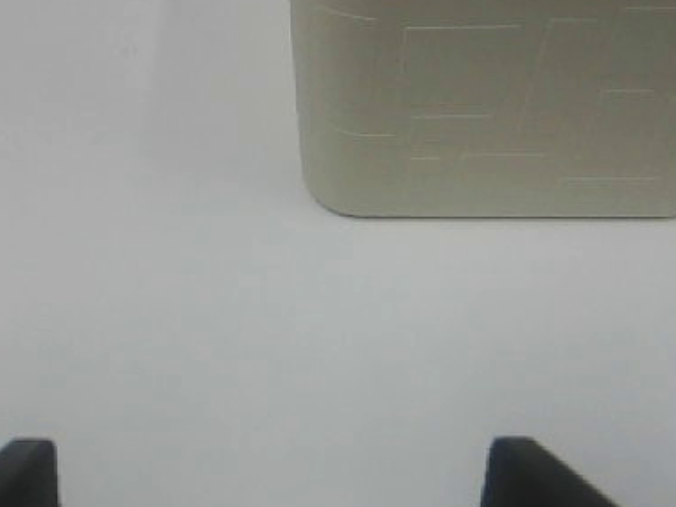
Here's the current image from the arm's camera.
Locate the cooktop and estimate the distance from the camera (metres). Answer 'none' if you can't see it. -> none
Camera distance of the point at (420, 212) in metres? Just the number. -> 0.428
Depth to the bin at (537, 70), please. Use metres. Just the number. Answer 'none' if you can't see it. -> 0.359
